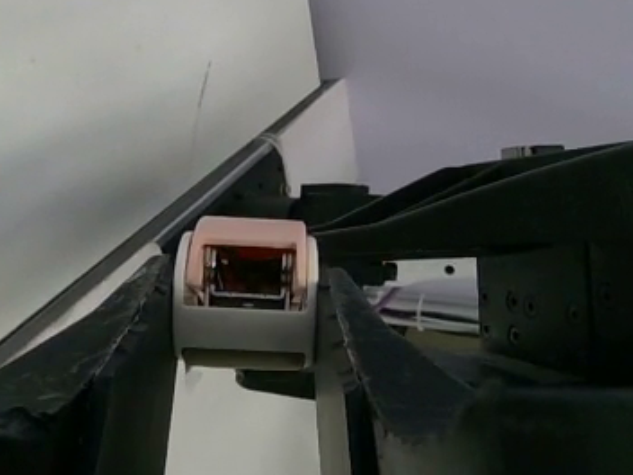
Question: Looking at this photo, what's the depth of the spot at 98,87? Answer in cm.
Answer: That's 44.5 cm.

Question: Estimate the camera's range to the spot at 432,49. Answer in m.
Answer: Maybe 0.758 m.

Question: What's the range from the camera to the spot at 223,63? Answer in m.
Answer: Roughly 0.589 m from the viewpoint.

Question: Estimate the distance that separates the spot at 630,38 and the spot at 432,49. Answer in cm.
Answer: It comes to 19.2 cm.

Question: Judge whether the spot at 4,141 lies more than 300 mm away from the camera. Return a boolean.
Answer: true

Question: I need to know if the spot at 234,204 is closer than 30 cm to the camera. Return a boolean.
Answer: false

